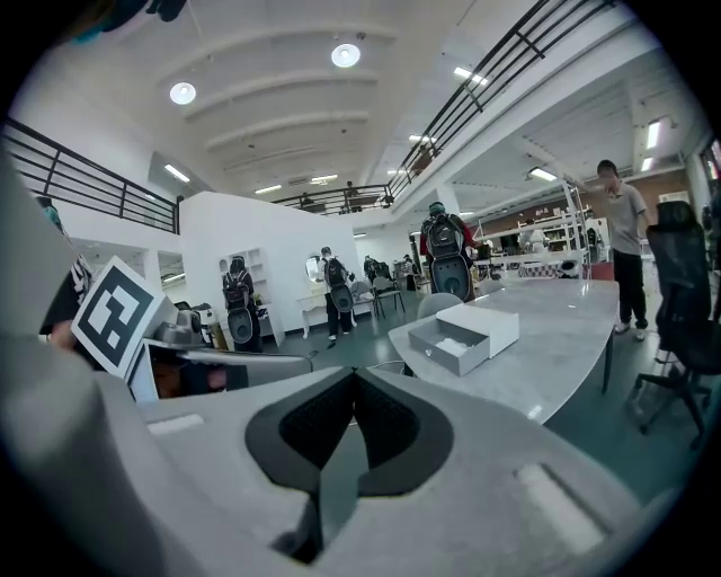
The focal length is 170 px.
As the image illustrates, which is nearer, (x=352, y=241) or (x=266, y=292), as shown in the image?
(x=266, y=292)

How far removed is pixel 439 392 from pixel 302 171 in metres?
6.789

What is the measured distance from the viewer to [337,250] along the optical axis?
344.9cm

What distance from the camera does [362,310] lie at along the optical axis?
3672 mm

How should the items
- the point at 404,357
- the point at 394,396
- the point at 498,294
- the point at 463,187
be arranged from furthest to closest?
the point at 463,187
the point at 498,294
the point at 404,357
the point at 394,396

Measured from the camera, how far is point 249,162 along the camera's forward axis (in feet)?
14.891

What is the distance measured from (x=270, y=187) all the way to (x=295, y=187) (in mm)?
923

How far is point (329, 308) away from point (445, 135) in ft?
13.070

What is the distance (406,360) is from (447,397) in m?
0.482

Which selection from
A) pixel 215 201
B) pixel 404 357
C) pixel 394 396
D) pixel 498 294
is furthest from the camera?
pixel 215 201

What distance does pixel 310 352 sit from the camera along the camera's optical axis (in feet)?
7.908

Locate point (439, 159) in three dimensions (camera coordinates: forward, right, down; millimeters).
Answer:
(2557, 1520, -2312)

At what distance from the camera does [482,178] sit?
3035 millimetres

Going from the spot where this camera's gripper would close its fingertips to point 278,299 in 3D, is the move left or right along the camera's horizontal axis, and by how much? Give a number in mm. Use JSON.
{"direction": "left", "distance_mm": 1540}

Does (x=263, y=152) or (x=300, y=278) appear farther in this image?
(x=263, y=152)

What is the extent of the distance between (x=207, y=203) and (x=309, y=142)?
3.721 m

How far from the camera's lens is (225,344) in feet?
8.600

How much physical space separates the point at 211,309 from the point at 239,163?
5.066 meters

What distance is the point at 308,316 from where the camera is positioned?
3294 millimetres

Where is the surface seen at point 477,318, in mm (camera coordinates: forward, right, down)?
(468, 376, 107)

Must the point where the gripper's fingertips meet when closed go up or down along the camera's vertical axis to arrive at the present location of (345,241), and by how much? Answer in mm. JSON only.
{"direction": "up", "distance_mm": 946}

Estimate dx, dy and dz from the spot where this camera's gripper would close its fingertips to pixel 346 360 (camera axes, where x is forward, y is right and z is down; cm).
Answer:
(190.1, -13.4, 88.7)

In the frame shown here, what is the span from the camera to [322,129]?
13.481 ft

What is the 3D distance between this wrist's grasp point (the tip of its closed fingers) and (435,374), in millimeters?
386

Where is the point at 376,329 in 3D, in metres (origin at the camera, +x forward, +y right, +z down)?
(2.846, 0.326, 0.775)

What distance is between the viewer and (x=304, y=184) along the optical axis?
533.0 centimetres

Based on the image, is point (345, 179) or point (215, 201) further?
point (345, 179)
